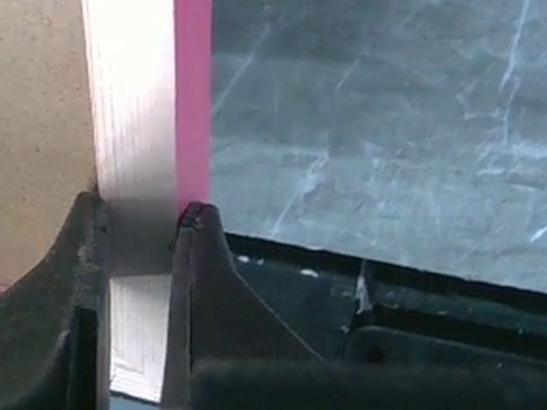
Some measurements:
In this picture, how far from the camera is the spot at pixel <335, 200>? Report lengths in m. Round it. 0.25m.
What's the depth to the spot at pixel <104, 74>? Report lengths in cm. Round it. 12cm.
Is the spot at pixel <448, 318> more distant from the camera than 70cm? No.
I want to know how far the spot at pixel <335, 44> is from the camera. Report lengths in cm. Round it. 21cm.
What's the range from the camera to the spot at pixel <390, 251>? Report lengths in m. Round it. 0.26m.
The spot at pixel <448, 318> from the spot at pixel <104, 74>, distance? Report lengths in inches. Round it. 7in.
